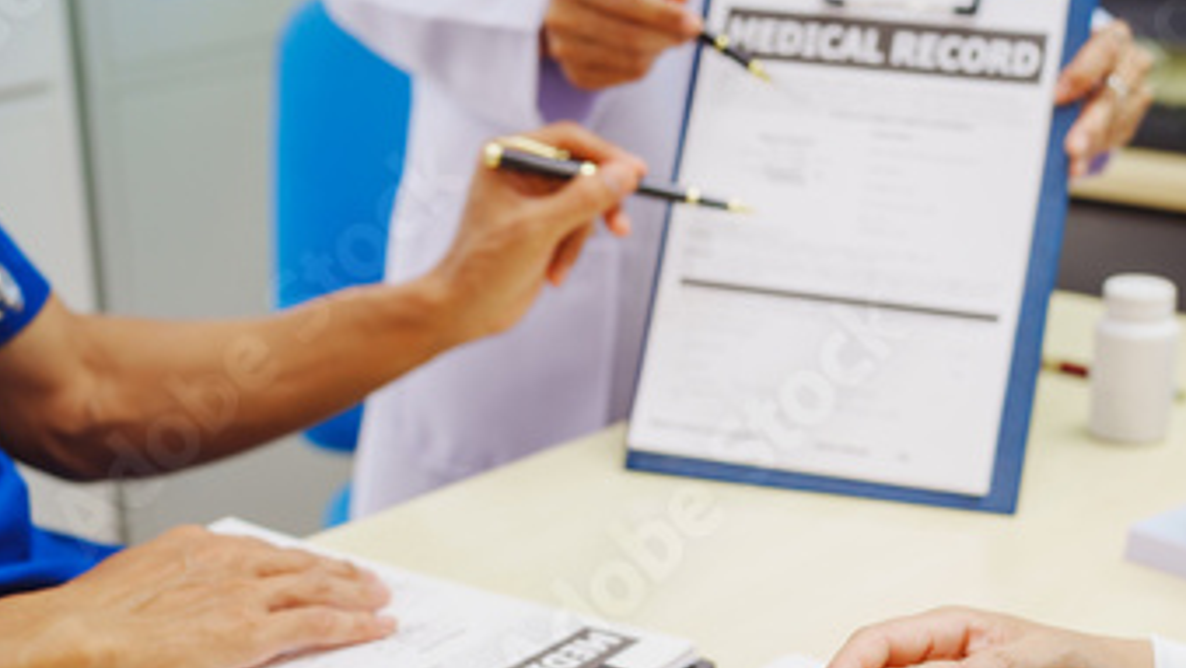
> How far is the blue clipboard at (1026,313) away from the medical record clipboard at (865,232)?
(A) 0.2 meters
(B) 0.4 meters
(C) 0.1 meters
(C)
